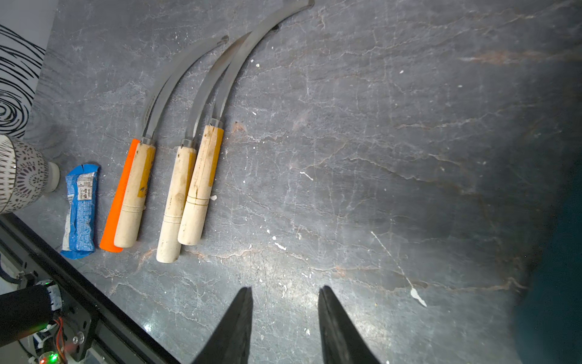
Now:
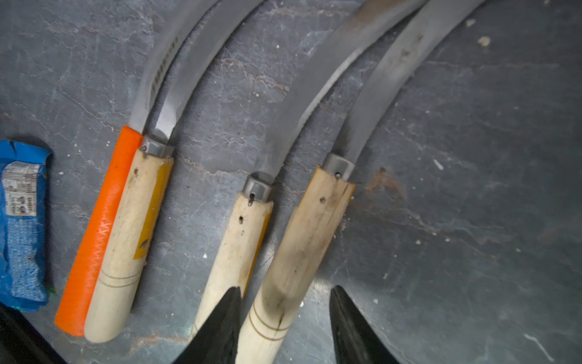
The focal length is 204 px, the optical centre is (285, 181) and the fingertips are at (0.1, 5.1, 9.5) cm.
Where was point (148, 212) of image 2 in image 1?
[144, 171]
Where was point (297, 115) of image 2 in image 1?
[197, 109]
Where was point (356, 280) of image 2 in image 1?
[235, 175]
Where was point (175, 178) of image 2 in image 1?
[156, 157]
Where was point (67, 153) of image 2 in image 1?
[108, 163]
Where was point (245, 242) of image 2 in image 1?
[181, 165]
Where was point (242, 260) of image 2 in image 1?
[181, 174]
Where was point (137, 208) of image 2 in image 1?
[138, 168]
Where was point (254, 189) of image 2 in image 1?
[184, 142]
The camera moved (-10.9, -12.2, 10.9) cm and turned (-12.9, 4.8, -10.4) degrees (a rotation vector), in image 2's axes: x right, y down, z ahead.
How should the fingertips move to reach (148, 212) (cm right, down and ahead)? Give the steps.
Match in image 1: (144, 171)
Lens distortion: small
With the camera's turn undone = (144, 171) rotated by (12.9, -4.8, 10.4) degrees = (118, 91)
Parallax in y = 91 - 212 = -121 px
Pixels from centre = 91 - 181 = -90 px
Depth = (focal length × move down - pixels from centre × move ahead) / parallax = (204 × (-12.2) - (-90) × 10.9) / (-121) = (-2488.8 - (-981)) / (-121) = -1507.8 / (-121) = 12.5 cm
Right of the camera = (x - centre x) × depth / focal length = (148 - 285) × 12.5 / 204 = -8.4 cm
Down from the camera = (y - centre y) × depth / focal length = (212 - 181) × 12.5 / 204 = 1.9 cm
Offset = (right, down, depth) - fingertips = (-8.4, 1.9, 12.5) - (0.1, 5.1, 9.5) = (-8.5, -3.2, 3.0) cm
Would the fingertips close on that exact spot? no
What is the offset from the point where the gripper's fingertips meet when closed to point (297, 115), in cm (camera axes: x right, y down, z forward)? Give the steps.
Match in image 1: (197, 109)
Lens distortion: small
With the camera's turn undone = (197, 109) rotated by (12.9, -4.8, 10.4) degrees = (185, 27)
Parallax in x = 185 - 297 = -112 px
Pixels from centre = 185 - 285 = -100 px
Depth = (focal length × move right - pixels from centre × move ahead) / parallax = (204 × (-10.9) - (-100) × 10.9) / (-112) = (-2223.6 - (-1090)) / (-112) = -1133.6 / (-112) = 10.1 cm
Right of the camera ≈ 0.6 cm
Down from the camera ≈ -3.1 cm
Offset = (right, down, depth) - fingertips = (0.6, -3.1, 10.1) - (0.1, 5.1, 9.5) = (0.5, -8.2, 0.6) cm
Would the fingertips close on that exact spot? no
